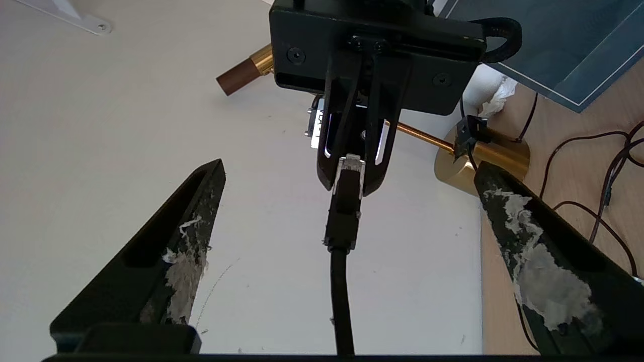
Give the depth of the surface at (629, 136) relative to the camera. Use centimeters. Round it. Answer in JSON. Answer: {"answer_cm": 40}
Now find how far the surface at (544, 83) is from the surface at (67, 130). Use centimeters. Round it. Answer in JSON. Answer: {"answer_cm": 72}
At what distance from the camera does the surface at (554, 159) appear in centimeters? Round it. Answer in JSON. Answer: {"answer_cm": 50}
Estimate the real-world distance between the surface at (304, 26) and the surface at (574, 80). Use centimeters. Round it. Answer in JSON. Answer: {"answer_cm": 47}
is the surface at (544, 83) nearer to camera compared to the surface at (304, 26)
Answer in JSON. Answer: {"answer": false}
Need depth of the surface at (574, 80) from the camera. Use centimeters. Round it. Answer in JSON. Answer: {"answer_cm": 46}
